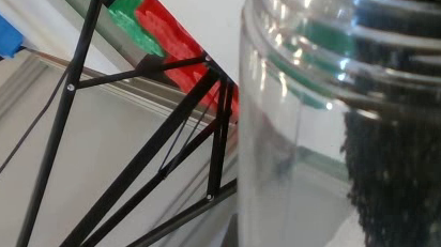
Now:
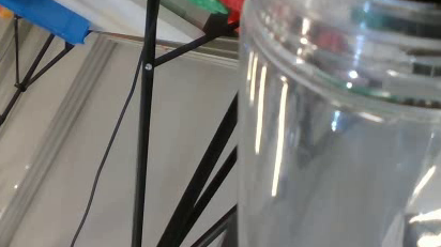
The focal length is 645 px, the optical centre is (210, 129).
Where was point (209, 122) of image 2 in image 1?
[122, 162]
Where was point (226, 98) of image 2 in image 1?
[145, 142]
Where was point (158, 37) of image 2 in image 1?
[89, 65]
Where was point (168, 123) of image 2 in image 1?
[81, 155]
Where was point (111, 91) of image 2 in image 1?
[31, 112]
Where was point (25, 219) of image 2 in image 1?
out of view
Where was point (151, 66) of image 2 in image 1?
[73, 88]
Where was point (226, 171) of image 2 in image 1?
[127, 211]
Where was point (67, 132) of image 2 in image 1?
out of view
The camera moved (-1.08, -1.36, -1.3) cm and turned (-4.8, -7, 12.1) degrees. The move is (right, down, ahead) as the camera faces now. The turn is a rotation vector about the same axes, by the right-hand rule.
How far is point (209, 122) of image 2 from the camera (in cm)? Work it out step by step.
Match in image 1: (122, 162)
Lens distortion: small
Without the rotation = (122, 162) rotated by (4.8, 7, -12.1) degrees = (204, 117)
Shift in x = 204 − 209 = -5 px, too small to triangulate
Depth by eye ≈ 184.2 cm
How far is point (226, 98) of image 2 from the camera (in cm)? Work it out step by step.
Match in image 1: (145, 142)
Lens distortion: small
Without the rotation = (145, 142) rotated by (4.8, 7, -12.1) degrees = (222, 93)
Shift in y = 93 − 98 = -5 px, too small to triangulate
Depth by eye ≈ 180.5 cm
